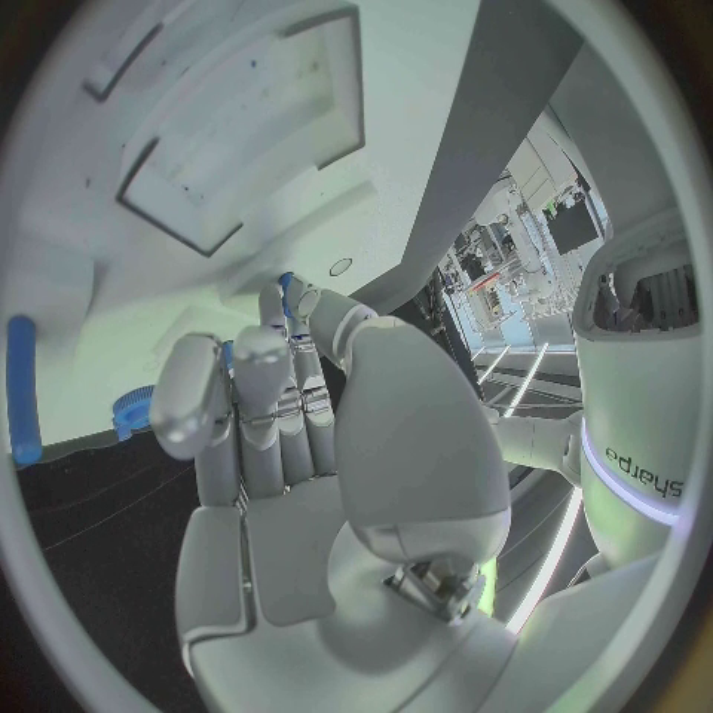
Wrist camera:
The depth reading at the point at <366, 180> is 9.8 centimetres.
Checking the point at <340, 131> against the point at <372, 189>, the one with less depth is the point at <340, 131>.
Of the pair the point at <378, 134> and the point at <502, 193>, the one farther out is the point at <502, 193>.
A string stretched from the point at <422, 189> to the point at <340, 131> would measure 11.5 centimetres.
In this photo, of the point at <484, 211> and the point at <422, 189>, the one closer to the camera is the point at <422, 189>.
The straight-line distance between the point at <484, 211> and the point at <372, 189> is 259.8 centimetres.
